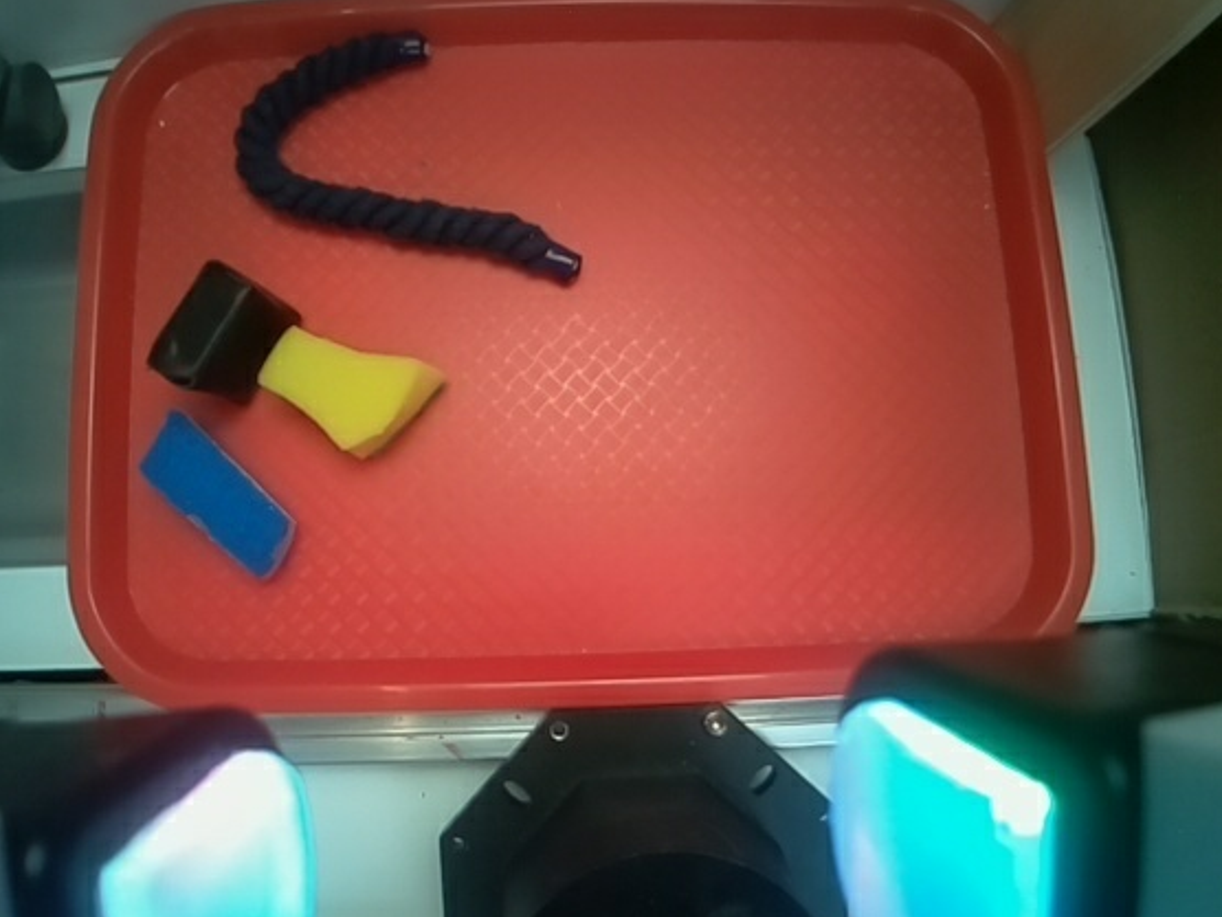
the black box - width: 3.5 cm.
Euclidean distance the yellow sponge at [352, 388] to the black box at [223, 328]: 5.0 cm.
